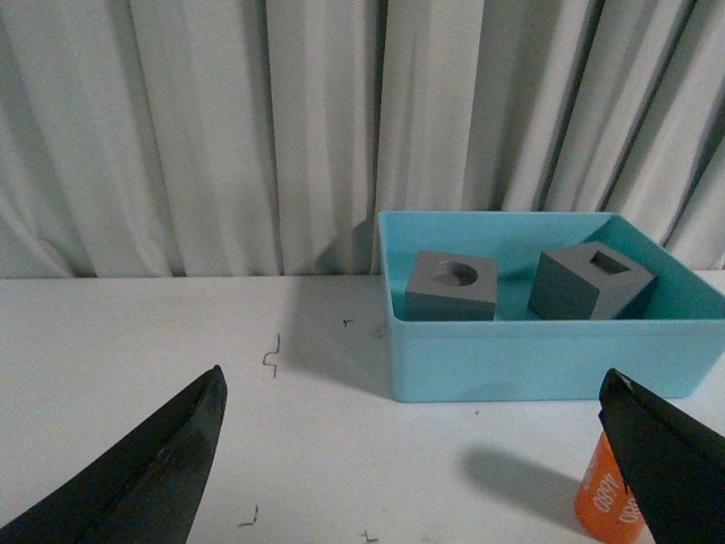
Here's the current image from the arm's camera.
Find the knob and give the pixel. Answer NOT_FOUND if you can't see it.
NOT_FOUND

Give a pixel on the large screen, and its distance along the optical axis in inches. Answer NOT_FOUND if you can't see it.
NOT_FOUND

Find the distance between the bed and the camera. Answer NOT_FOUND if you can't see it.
NOT_FOUND

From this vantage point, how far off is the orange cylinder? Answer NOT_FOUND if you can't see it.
12.1 inches

